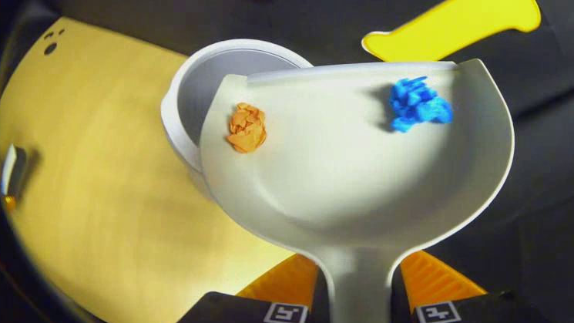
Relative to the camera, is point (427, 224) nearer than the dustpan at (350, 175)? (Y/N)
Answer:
Y
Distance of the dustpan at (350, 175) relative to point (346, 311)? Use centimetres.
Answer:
10 centimetres
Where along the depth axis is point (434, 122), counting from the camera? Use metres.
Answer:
0.15 metres
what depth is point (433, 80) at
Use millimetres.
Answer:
153 millimetres
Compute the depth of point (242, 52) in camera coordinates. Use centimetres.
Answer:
32 centimetres
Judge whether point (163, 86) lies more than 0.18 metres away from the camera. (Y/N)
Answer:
Y
